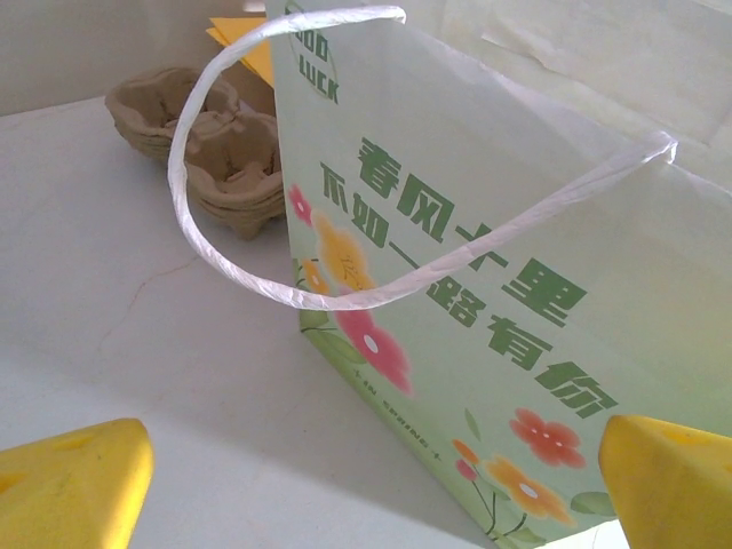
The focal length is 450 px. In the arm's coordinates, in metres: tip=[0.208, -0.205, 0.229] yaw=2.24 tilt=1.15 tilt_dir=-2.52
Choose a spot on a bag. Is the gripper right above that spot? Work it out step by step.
Bag: pixel (555, 305)
Spot straight below the gripper: below the picture
Gap right in the picture ≈ 0.051 m
Gap up in the picture ≈ 0.041 m
Picture right, in the arm's axes = (cos(yaw), sin(yaw)) = (cos(2.24), sin(2.24)) = (-0.620, 0.784)
Picture up, in the arm's axes = (-sin(yaw), cos(yaw)) = (-0.784, -0.620)
Move = gap right × picture right + gap up × picture up = 0.051 × (-0.620, 0.784) + 0.041 × (-0.784, -0.620) = (-0.064, 0.015) m
Goal = tip + move = (0.208, -0.205) + (-0.064, 0.015) = (0.144, -0.190) m
Distance to move = √((-0.064)² + 0.015²) = 0.066 m
Lined up (within 0.02 m)? 0.066 ≥ 0.02, so no
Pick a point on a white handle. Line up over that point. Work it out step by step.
White handle: pixel (659, 143)
Spot straight below the gripper: below the picture
Gap right in the picture ≈ 0.049 m
Gap up in the picture ≈ 0.039 m
Picture right, in the arm's axes = (cos(yaw), sin(yaw)) = (cos(2.24), sin(2.24)) = (-0.620, 0.784)
Picture up, in the arm's axes = (-sin(yaw), cos(yaw)) = (-0.784, -0.620)
Move = gap right × picture right + gap up × picture up = 0.049 × (-0.620, 0.784) + 0.039 × (-0.784, -0.620) = (-0.061, 0.014) m
Goal = tip + move = (0.208, -0.205) + (-0.061, 0.014) = (0.147, -0.191) m
Distance to move = √((-0.061)² + 0.014²) = 0.063 m
Lined up before the move (within 0.02 m)? 0.063 ≥ 0.02, so no
